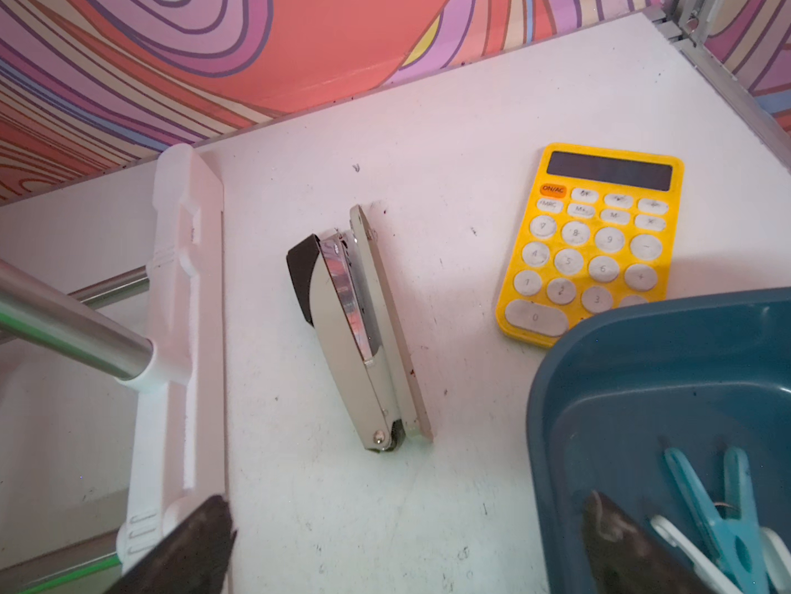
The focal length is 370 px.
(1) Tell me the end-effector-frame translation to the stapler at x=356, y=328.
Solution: Left: 30 millimeters / down: 23 millimeters / forward: 129 millimeters.
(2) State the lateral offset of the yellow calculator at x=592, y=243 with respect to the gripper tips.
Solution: Right: 115 millimeters.
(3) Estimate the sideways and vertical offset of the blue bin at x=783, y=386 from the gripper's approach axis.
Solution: Right: 185 millimeters / down: 27 millimeters.
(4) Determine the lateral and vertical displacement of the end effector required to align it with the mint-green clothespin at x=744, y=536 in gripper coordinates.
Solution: Right: 141 millimeters / down: 61 millimeters.
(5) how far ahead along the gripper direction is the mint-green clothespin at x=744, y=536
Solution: 37 millimeters.
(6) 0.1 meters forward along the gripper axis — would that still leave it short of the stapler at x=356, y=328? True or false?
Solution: True.
